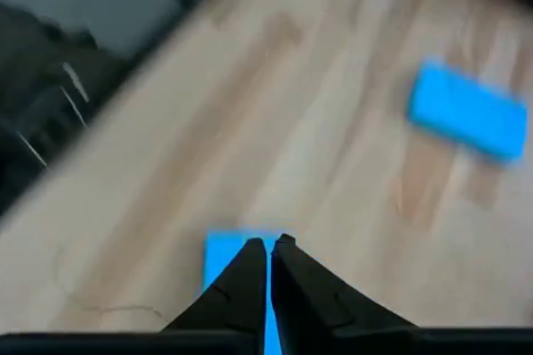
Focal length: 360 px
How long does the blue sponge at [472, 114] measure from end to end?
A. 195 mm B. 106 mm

B

